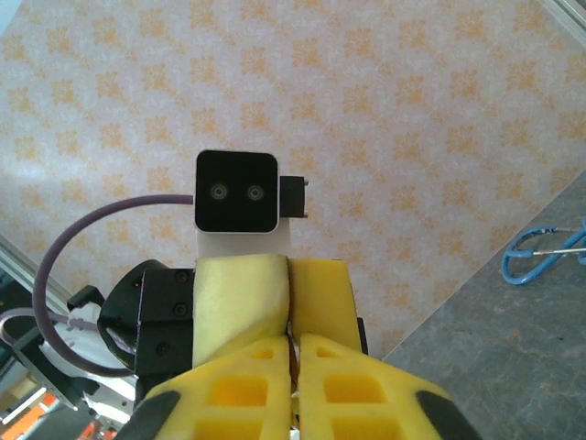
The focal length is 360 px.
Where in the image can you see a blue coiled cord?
(523, 279)

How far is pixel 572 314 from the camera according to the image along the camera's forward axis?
0.381 meters

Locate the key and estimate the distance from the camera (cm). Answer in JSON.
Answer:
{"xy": [291, 342], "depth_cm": 8.6}

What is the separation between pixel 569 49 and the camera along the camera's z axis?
591mm

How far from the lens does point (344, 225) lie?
0.674m

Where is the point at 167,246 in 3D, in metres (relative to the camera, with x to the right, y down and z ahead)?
(-0.258, 0.058, 0.712)

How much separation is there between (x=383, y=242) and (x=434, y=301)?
0.497 feet

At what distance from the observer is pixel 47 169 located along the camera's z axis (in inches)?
27.91

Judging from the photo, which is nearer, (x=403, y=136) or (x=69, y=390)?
(x=69, y=390)

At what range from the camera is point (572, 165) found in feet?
2.036

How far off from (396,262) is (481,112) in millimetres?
306

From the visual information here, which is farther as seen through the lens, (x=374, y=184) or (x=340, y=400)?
(x=374, y=184)

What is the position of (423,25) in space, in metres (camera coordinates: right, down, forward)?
(0.216, -0.326, 0.604)

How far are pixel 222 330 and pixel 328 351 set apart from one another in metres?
0.029

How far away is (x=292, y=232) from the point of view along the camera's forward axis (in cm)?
68.6

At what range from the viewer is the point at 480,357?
0.445 meters

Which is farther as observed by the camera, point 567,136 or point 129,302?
point 567,136

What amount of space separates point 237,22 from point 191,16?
8.4cm

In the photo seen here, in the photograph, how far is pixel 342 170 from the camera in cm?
65.8
